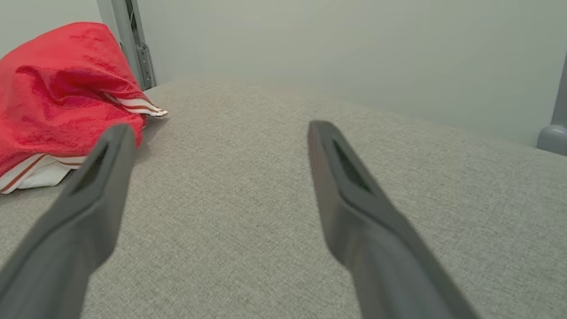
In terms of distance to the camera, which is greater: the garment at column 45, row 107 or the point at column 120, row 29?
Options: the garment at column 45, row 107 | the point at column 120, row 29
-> the point at column 120, row 29
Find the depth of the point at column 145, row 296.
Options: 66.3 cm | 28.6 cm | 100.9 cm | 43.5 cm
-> 28.6 cm
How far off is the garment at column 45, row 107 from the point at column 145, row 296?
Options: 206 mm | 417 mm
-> 206 mm
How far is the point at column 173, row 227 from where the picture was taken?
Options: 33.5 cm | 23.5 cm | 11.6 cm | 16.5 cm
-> 33.5 cm
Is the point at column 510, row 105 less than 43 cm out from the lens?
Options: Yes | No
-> No
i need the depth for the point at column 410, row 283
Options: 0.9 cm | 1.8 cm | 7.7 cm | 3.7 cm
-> 7.7 cm
